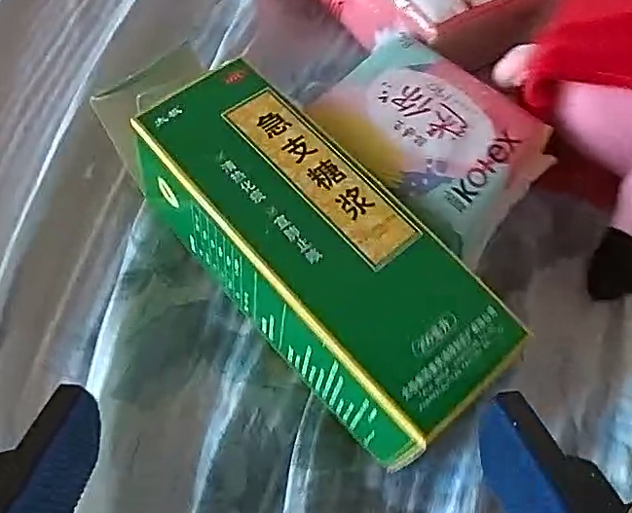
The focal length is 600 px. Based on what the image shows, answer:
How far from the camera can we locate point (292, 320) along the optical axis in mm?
190

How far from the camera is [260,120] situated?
8.34 inches

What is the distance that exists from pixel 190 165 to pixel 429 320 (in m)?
0.10

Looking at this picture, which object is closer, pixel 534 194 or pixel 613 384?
pixel 613 384

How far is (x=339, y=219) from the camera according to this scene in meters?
0.20

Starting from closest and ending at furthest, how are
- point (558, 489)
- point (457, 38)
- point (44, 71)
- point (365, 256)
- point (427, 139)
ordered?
point (558, 489) → point (365, 256) → point (427, 139) → point (457, 38) → point (44, 71)

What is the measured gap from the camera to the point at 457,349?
0.18 metres

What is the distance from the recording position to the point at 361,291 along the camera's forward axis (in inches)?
7.27

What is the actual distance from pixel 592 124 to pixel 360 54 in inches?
4.91

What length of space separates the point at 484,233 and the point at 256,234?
86 mm

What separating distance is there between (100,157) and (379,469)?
18.2 centimetres

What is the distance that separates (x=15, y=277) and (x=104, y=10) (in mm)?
170

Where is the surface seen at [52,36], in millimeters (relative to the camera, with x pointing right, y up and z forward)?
(-148, 124, 298)

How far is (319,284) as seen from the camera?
18.5 cm

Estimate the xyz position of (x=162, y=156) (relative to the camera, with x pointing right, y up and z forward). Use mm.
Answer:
(-54, 35, 205)

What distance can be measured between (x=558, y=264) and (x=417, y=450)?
122mm

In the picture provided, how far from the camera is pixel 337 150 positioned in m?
0.21

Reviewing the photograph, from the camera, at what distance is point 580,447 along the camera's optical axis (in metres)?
0.21

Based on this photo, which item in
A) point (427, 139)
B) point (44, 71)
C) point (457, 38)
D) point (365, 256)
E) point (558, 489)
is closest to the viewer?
point (558, 489)

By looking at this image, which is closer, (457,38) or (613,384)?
(613,384)

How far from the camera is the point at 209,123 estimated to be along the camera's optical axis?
210mm

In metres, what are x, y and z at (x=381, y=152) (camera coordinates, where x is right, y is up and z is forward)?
(0.024, 0.038, 0.220)

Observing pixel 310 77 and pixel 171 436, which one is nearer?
pixel 171 436
